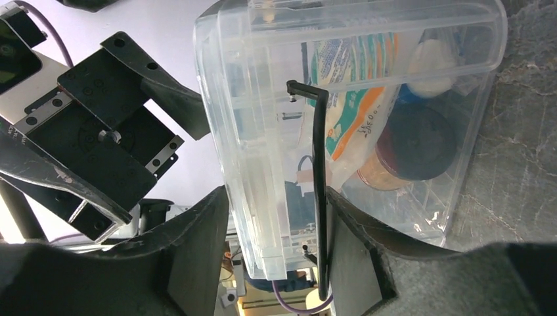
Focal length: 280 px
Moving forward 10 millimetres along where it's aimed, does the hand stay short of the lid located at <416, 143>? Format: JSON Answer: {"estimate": true}
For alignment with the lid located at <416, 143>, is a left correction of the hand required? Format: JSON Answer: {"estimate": false}
